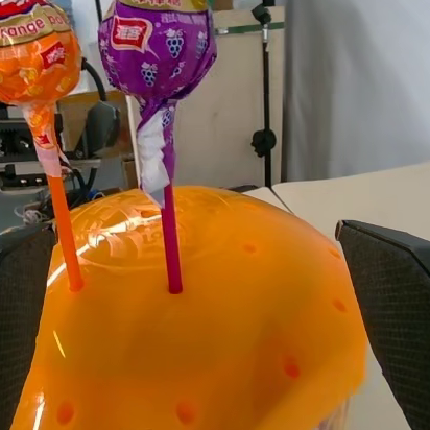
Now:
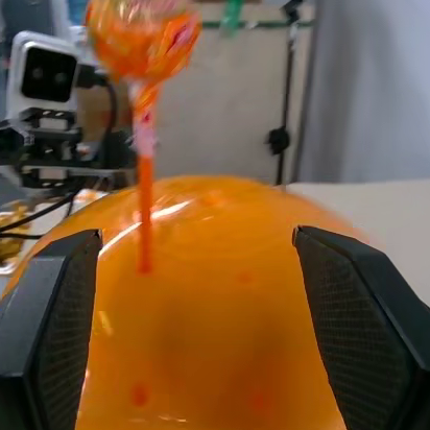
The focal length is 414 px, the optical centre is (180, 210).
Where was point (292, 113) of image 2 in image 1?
[274, 113]
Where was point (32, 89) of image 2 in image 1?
moved
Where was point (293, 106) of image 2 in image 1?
[275, 107]
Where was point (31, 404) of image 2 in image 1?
on the gripper
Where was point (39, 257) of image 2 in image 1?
on the gripper
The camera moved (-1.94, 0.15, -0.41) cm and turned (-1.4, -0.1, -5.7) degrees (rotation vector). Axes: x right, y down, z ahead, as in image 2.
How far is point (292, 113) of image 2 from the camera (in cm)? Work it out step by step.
Match in image 1: (274, 113)
Lens distortion: small
With the camera's turn undone = (274, 113) rotated by (1.4, 0.1, 5.7) degrees = (285, 112)
Shift in x = 285 - 292 = -7 px, too small to triangulate
Estimated depth ≈ 106.6 cm
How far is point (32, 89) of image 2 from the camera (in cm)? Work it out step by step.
Match in image 1: it moved, so can't triangulate
Estimated depth ≈ 30.1 cm
